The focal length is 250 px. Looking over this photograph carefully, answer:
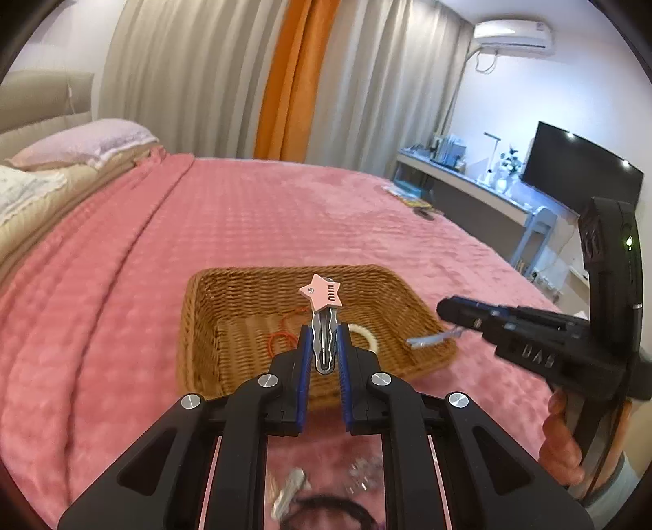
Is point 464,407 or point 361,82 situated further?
point 361,82

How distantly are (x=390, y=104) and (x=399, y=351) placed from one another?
86.22 inches

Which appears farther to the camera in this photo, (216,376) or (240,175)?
(240,175)

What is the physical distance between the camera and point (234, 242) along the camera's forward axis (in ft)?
1.513

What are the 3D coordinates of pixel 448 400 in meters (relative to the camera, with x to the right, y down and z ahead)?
(0.039, 0.042, 0.066)

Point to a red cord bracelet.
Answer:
(281, 340)

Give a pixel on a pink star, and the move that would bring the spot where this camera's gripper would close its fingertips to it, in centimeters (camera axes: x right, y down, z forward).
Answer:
(323, 295), offset (-0.1, -2.1, 0.3)

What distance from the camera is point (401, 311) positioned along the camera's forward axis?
336mm

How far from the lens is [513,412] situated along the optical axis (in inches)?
9.10

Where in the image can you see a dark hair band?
(326, 507)

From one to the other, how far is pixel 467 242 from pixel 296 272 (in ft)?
2.362

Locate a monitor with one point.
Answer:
(582, 171)

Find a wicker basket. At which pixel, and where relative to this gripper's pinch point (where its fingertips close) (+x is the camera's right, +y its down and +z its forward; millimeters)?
[228,294], offset (-121, -5, 166)

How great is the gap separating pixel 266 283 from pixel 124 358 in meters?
0.205

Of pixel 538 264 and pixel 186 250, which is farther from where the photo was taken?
pixel 538 264

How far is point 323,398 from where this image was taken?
178 millimetres

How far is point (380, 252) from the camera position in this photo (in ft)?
1.794

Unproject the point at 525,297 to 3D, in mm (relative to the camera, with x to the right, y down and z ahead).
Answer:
(562, 78, 540)

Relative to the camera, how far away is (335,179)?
3.699 ft

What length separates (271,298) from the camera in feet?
1.044

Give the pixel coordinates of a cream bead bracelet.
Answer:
[368,336]

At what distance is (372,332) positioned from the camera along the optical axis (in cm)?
32.3

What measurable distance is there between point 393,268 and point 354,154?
178.4 cm
